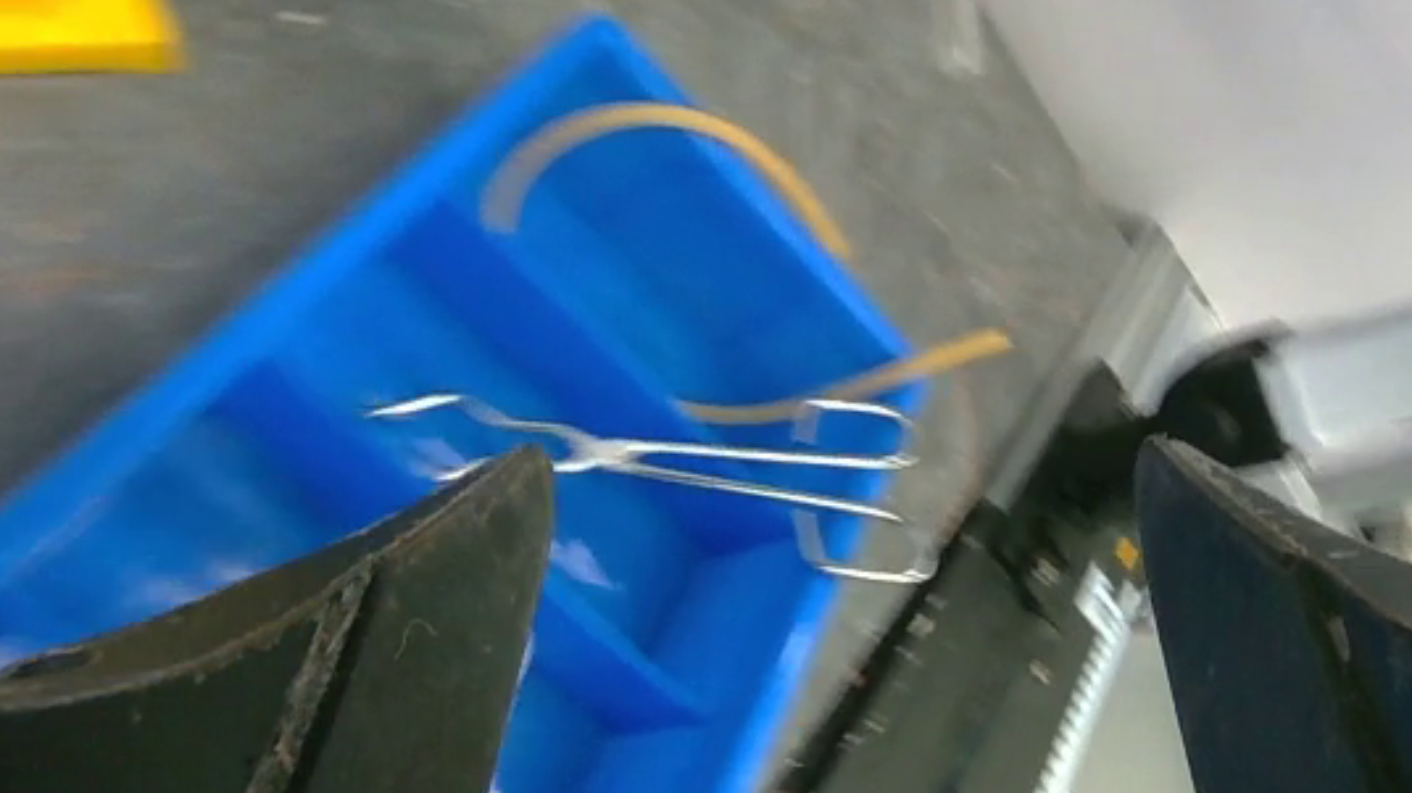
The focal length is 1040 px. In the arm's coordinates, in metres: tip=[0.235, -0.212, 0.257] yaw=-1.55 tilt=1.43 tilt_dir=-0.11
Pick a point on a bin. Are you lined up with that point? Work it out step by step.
Bin: pixel (285, 385)
Going straight down, the gripper lands at: (300, 684)
Error right in the picture ≈ -0.038 m
Error up in the picture ≈ 0.069 m
Picture right, in the arm's axes = (cos(yaw), sin(yaw)) = (cos(-1.55), sin(-1.55)) = (0.021, -1.000)
Picture up, in the arm's axes = (-sin(yaw), cos(yaw)) = (1.000, 0.021)
Move = error right × picture right + error up × picture up = -0.038 × (0.021, -1.000) + 0.069 × (1.000, 0.021) = (0.068, 0.039) m
New position = tip + move = (0.235, -0.212) + (0.068, 0.039) = (0.303, -0.173) m
Distance to move = √(0.068² + 0.039²) = 0.078 m
Lined up (within 0.02 m)? 0.078 ≥ 0.02, so no
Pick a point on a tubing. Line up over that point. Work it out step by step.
Tubing: pixel (673, 117)
Going straight down, the gripper lands at: (300, 684)
Error right in the picture ≈ 0.057 m
Error up in the picture ≈ 0.197 m
Picture right, in the arm's axes = (cos(yaw), sin(yaw)) = (cos(-1.55), sin(-1.55)) = (0.021, -1.000)
Picture up, in the arm's axes = (-sin(yaw), cos(yaw)) = (1.000, 0.021)
Move = error right × picture right + error up × picture up = 0.057 × (0.021, -1.000) + 0.197 × (1.000, 0.021) = (0.198, -0.053) m
New position = tip + move = (0.235, -0.212) + (0.198, -0.053) = (0.433, -0.265) m
Distance to move = √(0.198² + (-0.053)²) = 0.205 m
Lined up to begin with (within 0.02 m)? 0.205 ≥ 0.02, so no
